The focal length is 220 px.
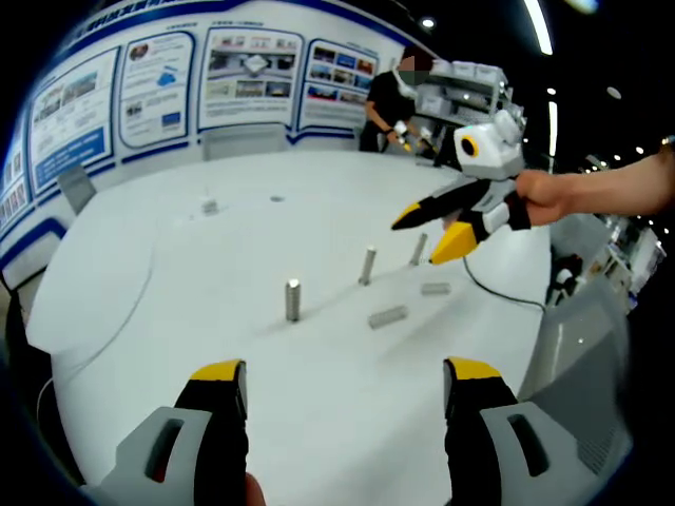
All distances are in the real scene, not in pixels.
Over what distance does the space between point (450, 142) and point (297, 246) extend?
7.941ft

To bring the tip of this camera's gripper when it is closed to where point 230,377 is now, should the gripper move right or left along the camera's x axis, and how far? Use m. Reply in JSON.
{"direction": "left", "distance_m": 0.052}

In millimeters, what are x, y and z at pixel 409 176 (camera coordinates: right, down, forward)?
(313, -373, 943)

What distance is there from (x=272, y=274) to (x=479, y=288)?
35.1cm

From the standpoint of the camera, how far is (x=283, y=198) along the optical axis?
0.525 m

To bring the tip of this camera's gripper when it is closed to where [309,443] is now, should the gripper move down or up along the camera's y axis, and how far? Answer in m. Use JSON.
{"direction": "down", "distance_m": 0.100}

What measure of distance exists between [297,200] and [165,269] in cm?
34.4

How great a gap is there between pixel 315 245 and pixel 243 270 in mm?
132

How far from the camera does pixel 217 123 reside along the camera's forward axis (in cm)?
151.6

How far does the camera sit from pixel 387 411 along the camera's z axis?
0.571 feet

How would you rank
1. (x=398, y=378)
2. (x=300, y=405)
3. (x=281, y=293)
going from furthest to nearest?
(x=281, y=293) → (x=398, y=378) → (x=300, y=405)

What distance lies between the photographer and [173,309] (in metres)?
0.221

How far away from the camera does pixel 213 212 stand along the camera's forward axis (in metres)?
0.407

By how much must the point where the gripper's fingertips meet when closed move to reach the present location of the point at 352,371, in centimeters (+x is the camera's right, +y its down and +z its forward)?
(0.8, 5.7, 9.2)

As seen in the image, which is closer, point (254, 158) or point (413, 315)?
point (413, 315)

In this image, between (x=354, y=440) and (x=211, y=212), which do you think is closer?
(x=354, y=440)

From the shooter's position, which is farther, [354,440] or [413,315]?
[413,315]

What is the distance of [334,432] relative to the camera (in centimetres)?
15.3

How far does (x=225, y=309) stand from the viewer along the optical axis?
0.796ft

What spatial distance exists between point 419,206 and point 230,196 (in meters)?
0.453

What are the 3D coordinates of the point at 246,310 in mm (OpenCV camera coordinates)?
(-115, 63, 249)

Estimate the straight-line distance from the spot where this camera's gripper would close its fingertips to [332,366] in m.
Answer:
0.109

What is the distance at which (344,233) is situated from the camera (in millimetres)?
426

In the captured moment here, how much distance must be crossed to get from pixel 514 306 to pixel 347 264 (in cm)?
32.1

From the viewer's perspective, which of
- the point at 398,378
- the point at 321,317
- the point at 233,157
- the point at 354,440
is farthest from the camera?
the point at 233,157

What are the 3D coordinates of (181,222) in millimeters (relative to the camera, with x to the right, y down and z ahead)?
(-333, -74, 378)

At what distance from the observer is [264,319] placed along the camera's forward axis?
24.3cm
